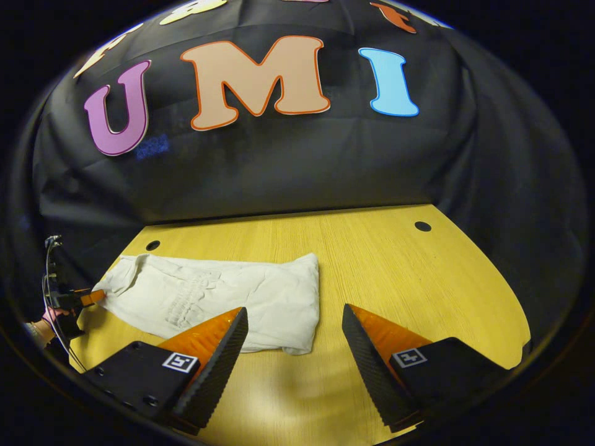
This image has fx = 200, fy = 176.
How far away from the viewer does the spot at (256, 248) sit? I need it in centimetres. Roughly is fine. 52
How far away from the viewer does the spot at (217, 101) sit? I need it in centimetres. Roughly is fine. 41
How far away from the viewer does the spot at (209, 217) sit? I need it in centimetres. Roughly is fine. 63
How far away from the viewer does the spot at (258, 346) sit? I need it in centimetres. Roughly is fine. 25
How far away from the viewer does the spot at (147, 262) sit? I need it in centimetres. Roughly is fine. 42
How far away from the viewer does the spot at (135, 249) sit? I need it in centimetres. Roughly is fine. 52
